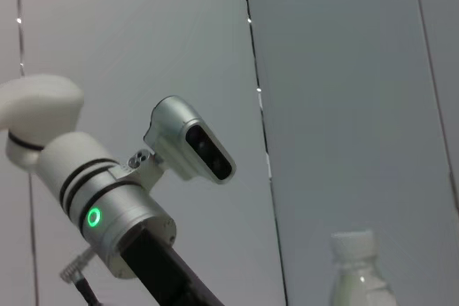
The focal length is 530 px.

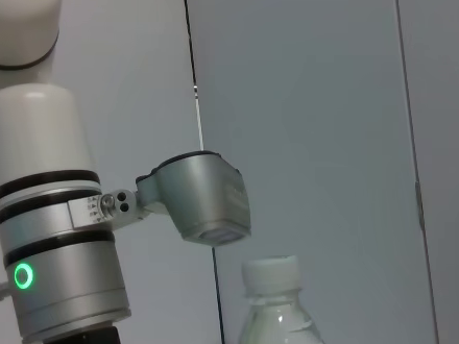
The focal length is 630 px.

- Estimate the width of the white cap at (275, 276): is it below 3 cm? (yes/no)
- yes
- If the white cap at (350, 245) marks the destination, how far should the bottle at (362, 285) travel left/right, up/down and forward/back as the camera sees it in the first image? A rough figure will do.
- left 1 cm, up 3 cm, forward 0 cm
